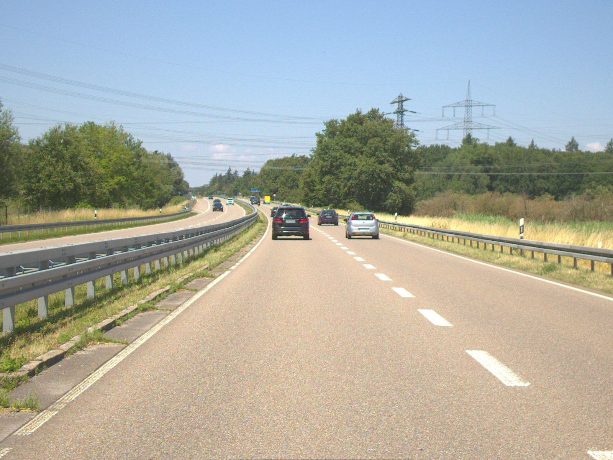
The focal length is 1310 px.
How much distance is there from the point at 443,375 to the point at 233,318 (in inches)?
252

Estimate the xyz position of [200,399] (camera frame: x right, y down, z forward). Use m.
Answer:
(-0.84, 1.33, 10.40)

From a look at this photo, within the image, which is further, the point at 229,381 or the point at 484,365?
the point at 484,365

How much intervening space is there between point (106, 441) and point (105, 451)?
0.34 metres

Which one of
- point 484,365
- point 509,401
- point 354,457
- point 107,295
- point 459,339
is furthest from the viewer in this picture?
point 107,295

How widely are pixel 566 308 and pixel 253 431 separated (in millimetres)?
11958

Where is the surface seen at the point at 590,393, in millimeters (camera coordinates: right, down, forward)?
(2354, 1349, 10872)

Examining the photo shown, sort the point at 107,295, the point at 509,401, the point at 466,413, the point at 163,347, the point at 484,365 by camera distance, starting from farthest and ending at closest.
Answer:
the point at 107,295, the point at 163,347, the point at 484,365, the point at 509,401, the point at 466,413

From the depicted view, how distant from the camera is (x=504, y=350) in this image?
14.2 meters

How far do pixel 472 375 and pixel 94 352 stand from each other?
163 inches

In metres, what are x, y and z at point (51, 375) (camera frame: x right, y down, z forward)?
(-2.30, 1.30, 11.85)

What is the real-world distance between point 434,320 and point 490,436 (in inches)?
361

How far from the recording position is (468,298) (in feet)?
72.5

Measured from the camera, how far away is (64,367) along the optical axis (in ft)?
40.2

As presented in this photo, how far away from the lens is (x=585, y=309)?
2007 cm

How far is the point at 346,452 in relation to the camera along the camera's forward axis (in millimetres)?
8086

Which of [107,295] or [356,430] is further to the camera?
[107,295]

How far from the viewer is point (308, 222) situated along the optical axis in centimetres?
6548

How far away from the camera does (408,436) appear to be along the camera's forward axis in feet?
28.7

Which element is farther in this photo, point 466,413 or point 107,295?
point 107,295

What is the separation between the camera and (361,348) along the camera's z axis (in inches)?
563

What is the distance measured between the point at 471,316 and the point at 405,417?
912 cm

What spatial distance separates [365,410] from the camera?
32.4 ft
